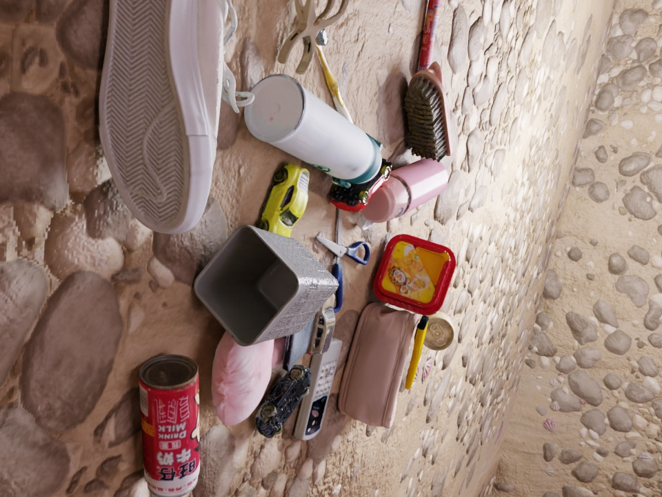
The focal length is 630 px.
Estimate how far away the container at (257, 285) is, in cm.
64.7
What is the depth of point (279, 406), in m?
0.80
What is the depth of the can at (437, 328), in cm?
108.0
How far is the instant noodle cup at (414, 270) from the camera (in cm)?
104.3
